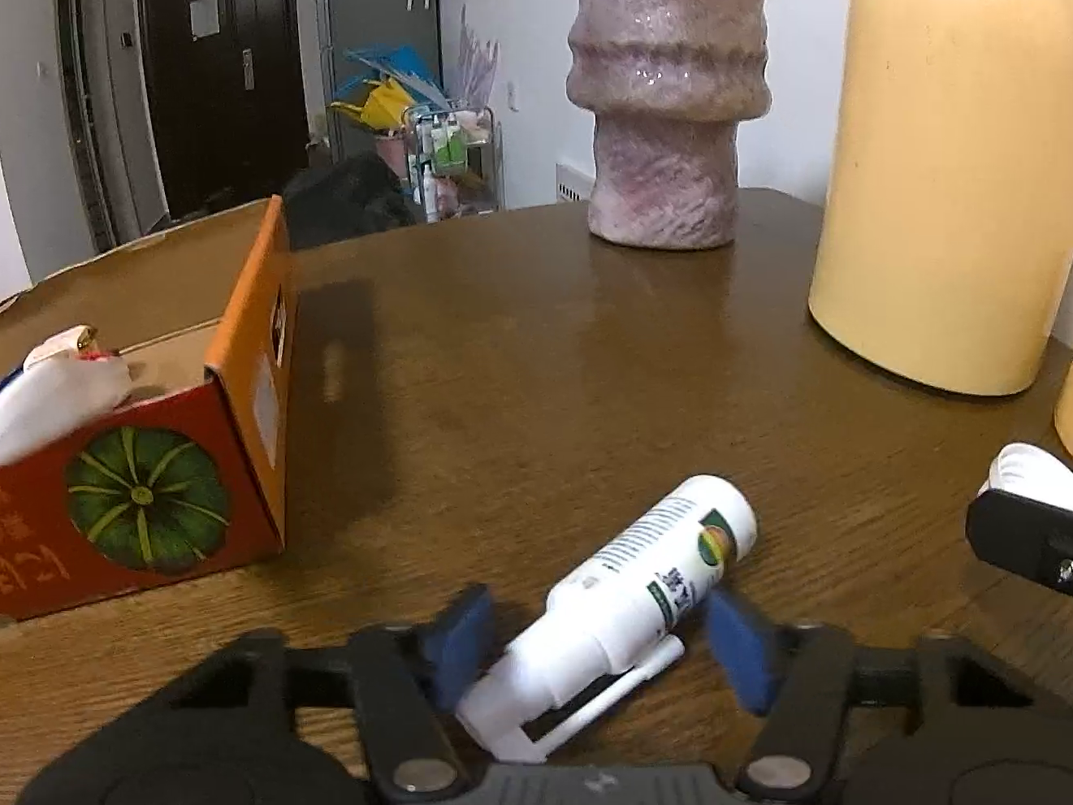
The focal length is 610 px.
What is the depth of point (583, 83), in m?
0.34
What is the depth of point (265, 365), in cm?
19.7
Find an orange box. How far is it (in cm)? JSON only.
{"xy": [161, 492], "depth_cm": 14.6}
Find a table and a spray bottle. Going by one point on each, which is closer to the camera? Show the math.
Table: at (526, 362), depth ≈ 27.8 cm
Spray bottle: at (648, 598), depth ≈ 14.5 cm
Depths: 14.5 < 27.8
Closer to the camera: spray bottle
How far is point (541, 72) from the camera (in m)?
1.27
